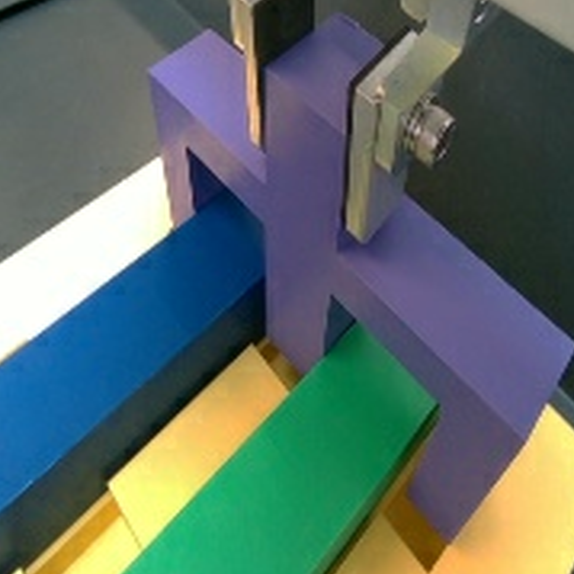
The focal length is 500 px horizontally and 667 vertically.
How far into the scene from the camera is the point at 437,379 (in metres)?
0.136

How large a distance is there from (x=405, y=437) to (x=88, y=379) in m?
0.109

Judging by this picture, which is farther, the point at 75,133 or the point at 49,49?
the point at 49,49

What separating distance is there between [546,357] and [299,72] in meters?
0.087

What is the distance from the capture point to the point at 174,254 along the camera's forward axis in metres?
0.197

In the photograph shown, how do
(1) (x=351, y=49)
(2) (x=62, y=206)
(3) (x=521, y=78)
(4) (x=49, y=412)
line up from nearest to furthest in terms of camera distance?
(1) (x=351, y=49), (4) (x=49, y=412), (3) (x=521, y=78), (2) (x=62, y=206)

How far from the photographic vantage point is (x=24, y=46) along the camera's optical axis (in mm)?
386

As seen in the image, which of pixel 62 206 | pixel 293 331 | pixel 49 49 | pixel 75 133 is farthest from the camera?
pixel 49 49

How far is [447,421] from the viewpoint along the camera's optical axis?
0.468 ft

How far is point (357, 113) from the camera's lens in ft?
0.366

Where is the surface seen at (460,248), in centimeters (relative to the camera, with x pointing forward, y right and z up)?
(14.8, 5.2, 0.9)

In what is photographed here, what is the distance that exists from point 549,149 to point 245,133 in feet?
0.558

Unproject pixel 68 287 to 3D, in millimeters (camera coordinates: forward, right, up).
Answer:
(221, -96, 0)

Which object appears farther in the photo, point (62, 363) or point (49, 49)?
point (49, 49)

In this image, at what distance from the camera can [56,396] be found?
0.168 m

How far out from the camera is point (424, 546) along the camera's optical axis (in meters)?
0.197

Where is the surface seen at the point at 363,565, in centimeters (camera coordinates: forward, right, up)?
(17.5, 2.7, -7.3)

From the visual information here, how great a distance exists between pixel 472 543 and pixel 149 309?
0.134m

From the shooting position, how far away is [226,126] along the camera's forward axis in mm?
170

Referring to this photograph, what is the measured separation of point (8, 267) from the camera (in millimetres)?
224

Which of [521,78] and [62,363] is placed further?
[521,78]

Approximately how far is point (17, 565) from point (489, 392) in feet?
0.520

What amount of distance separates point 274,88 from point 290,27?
14mm
